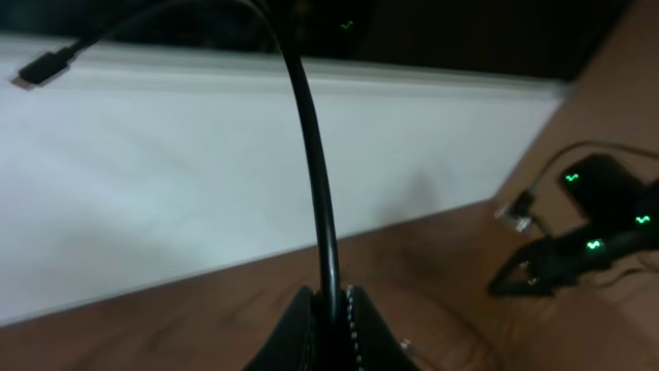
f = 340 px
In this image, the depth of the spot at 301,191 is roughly 590 millimetres.
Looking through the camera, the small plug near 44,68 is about 304 millimetres away.
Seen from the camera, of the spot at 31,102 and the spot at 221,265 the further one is the spot at 221,265.
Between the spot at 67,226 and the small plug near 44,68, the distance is 203 millimetres.
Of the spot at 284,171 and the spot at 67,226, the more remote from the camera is the spot at 284,171.
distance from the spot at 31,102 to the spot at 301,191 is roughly 371 millimetres
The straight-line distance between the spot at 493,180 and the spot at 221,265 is 809 millimetres.
